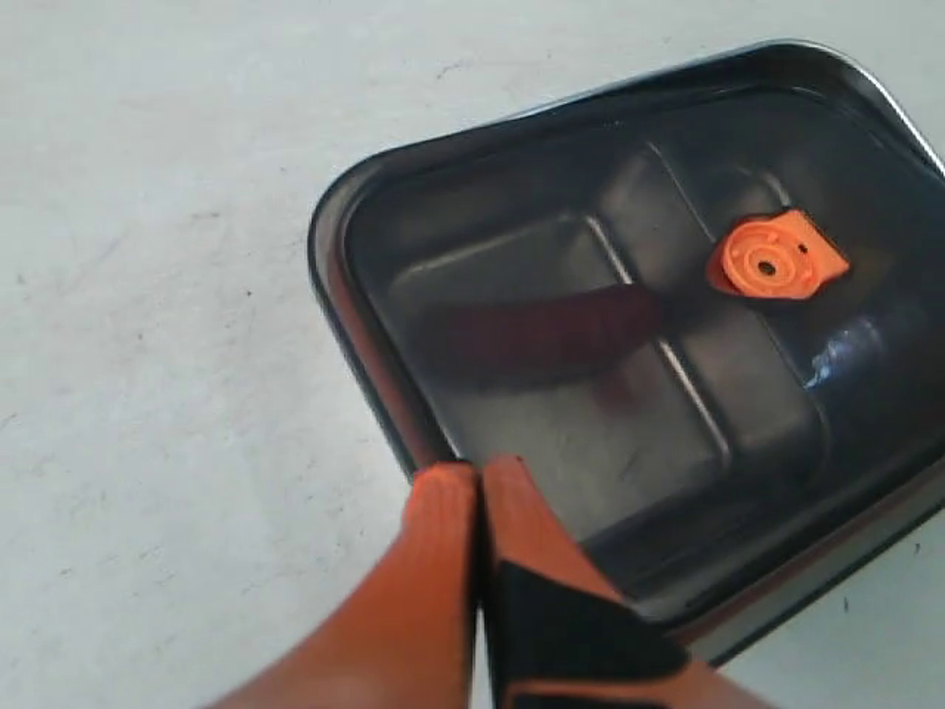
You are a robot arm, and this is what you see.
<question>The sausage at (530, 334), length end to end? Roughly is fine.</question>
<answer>Maybe 0.09m.</answer>
